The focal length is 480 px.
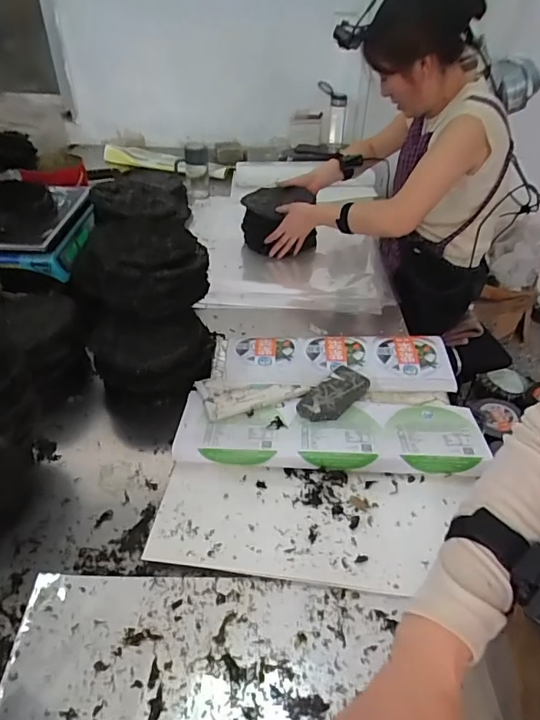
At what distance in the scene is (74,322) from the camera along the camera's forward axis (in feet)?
2.903

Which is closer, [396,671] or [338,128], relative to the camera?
[396,671]

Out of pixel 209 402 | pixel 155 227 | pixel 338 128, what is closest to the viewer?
pixel 209 402

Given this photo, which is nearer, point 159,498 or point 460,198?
point 159,498

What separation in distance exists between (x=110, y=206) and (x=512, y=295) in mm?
1796

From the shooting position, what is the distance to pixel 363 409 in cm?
85.7

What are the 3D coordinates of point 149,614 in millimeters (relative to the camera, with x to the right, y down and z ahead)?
(-152, 320, 609)

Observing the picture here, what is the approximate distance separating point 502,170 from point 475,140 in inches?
4.88

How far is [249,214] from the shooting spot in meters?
1.330

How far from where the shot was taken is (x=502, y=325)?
2237 mm

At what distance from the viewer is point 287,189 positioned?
53.39 inches

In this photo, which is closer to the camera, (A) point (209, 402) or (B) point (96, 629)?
(B) point (96, 629)

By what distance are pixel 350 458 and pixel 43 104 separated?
2.126 m

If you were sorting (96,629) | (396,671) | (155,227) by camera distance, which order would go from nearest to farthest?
1. (396,671)
2. (96,629)
3. (155,227)

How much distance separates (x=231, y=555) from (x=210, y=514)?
0.246 ft

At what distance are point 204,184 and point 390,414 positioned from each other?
129.2cm

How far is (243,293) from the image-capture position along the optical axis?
1206 mm

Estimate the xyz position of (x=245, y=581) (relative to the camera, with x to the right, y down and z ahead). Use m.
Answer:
(-0.033, 0.294, 0.644)

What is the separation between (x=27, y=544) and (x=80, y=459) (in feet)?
0.506

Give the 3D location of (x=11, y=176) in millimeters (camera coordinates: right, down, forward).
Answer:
(-669, -473, 1251)

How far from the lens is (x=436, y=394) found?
2.939ft

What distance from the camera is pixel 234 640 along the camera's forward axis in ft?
1.934

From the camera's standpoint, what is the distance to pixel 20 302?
1006 mm
